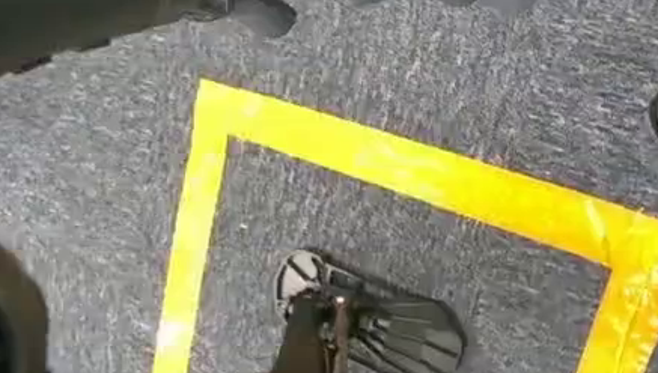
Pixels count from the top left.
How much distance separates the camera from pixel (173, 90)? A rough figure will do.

89cm.

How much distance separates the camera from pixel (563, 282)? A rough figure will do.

64cm.

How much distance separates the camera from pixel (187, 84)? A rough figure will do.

87cm.

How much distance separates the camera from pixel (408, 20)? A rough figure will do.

69cm.

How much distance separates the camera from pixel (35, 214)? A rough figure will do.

108cm.

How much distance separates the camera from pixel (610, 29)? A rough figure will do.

59cm.

